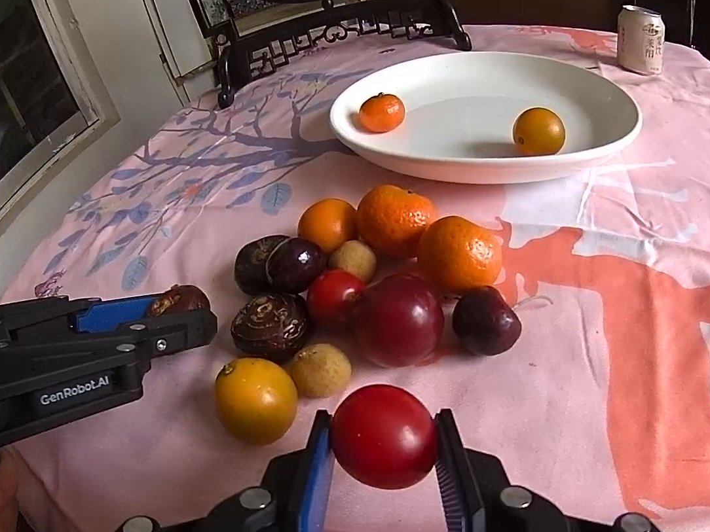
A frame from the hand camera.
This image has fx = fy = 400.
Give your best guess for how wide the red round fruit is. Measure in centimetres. 2.9
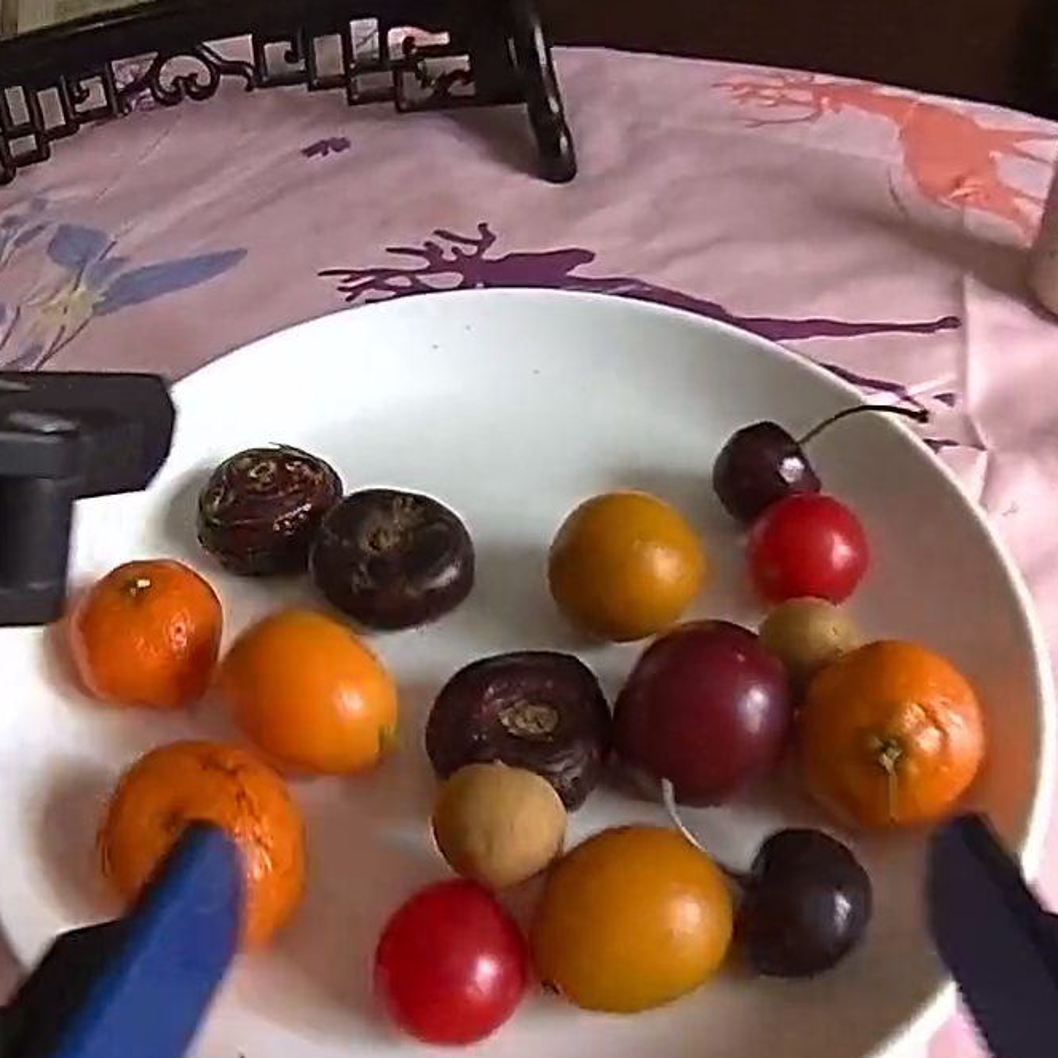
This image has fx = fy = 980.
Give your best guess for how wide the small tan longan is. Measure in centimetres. 2.5
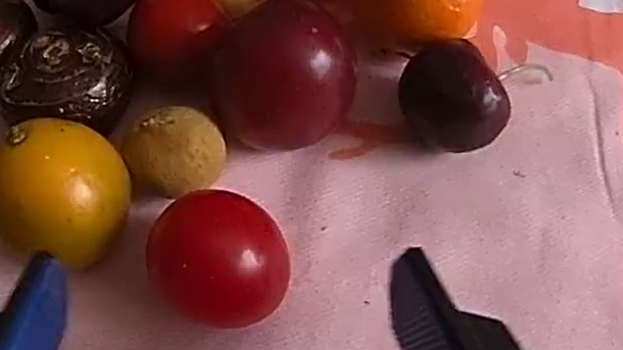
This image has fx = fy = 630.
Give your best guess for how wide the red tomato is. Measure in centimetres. 3.2
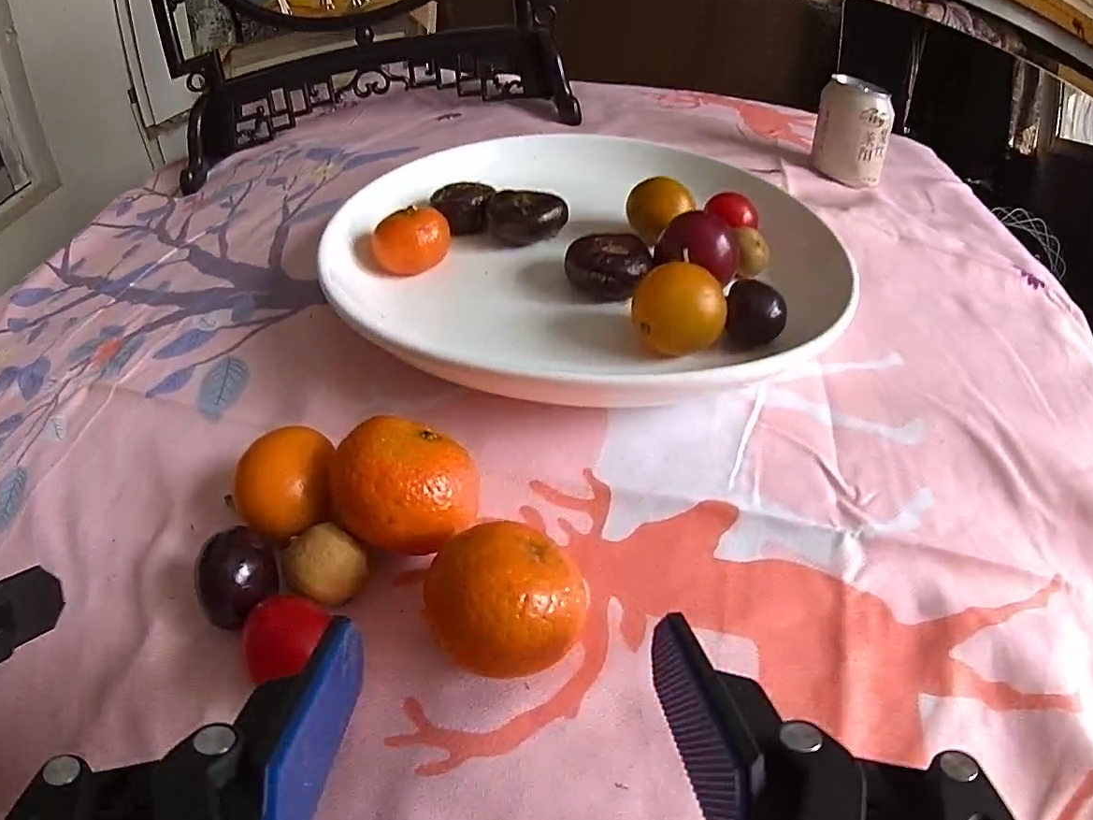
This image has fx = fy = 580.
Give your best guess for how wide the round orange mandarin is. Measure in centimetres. 4.0
